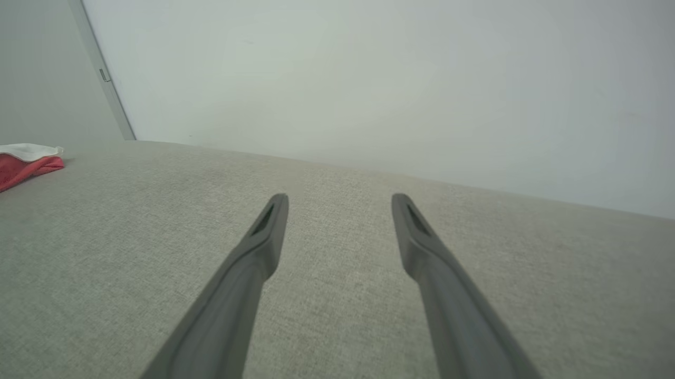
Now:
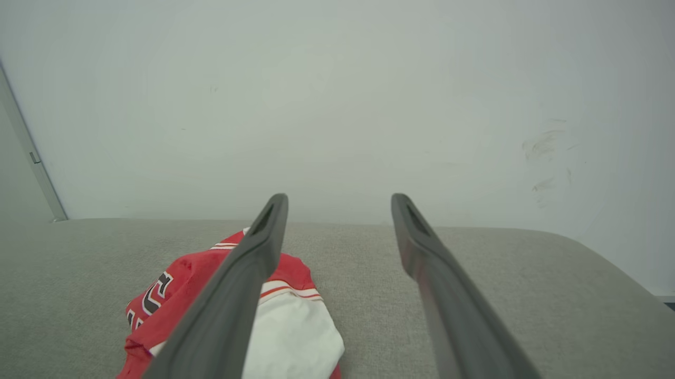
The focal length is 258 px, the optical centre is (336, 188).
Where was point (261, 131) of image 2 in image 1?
[346, 47]
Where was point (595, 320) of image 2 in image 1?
out of view
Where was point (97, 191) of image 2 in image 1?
[163, 116]
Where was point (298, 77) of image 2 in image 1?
out of view
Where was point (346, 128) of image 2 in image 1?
[474, 44]
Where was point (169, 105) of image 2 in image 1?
[236, 10]
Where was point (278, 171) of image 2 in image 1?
[361, 106]
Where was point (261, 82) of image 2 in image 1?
out of view
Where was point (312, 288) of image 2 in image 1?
hidden
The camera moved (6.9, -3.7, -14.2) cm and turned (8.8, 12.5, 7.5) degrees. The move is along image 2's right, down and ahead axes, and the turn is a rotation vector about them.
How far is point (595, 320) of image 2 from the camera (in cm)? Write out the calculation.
Match in image 1: out of view, so can't triangulate
Depth by eye ≈ 25.9 cm
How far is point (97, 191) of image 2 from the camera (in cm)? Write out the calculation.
Match in image 1: (163, 116)
Lens distortion: too large to triangulate
Depth by eye ≈ 76.4 cm
